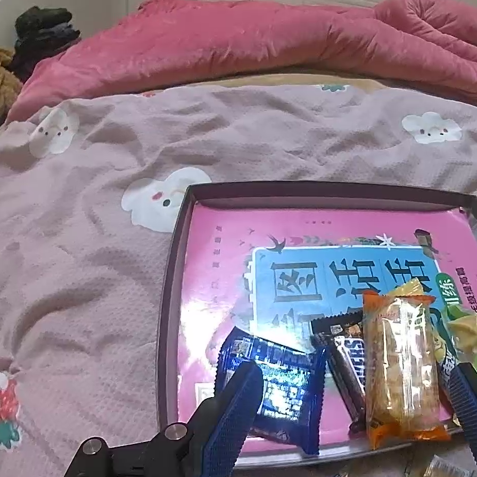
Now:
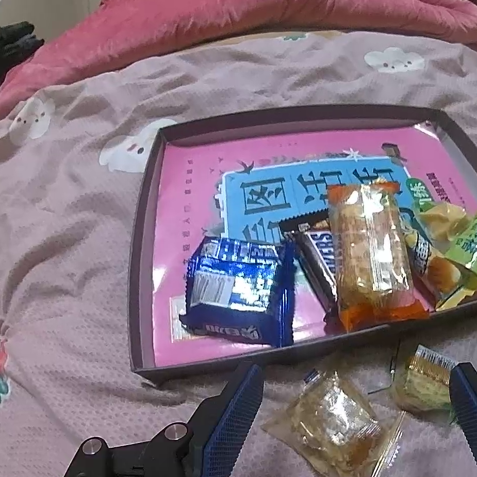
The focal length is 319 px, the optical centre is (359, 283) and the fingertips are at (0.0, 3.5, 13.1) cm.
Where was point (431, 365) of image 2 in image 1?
[444, 474]
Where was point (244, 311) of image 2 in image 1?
[275, 418]
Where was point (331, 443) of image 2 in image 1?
out of view
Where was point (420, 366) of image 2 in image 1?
[434, 476]
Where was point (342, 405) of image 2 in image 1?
out of view
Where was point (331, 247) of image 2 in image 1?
[363, 357]
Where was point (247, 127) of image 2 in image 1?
[280, 196]
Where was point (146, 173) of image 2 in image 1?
[174, 238]
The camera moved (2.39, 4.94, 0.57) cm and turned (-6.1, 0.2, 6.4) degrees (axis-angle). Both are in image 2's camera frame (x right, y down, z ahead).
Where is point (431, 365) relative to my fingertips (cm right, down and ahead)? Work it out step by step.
In image 1: (444, 474)
Lens distortion: too large to triangulate
Depth ~ 18.4 cm
Right of the camera ~ 4.4 cm
Down from the camera ~ 4.9 cm
From the fingertips = (right, down, depth) - fingertips = (4.4, 4.9, 18.4) - (0.0, 3.5, 13.1) = (4.4, 1.4, 5.3) cm
Between the fingers? no
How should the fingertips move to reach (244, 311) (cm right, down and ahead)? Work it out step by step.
In image 1: (275, 418)
Lens distortion: too large to triangulate
Depth ~ 17.0 cm
Right of the camera ~ -6.5 cm
Down from the camera ~ 1.6 cm
From the fingertips = (right, down, depth) - fingertips = (-6.5, 1.6, 17.0) - (0.0, 3.5, 13.1) = (-6.5, -1.9, 3.9) cm
Between the fingers? no
